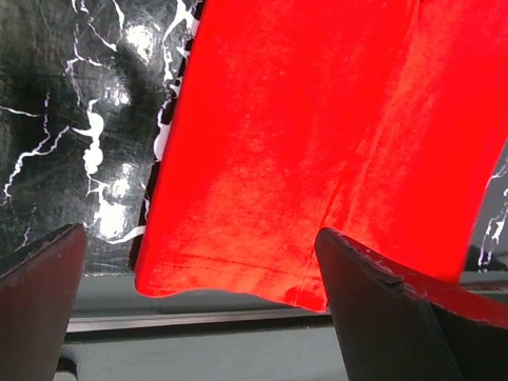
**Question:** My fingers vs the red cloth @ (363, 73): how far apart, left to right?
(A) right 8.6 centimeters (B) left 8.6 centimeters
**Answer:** (A) right 8.6 centimeters

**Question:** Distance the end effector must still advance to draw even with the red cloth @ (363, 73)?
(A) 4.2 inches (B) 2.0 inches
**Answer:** (A) 4.2 inches

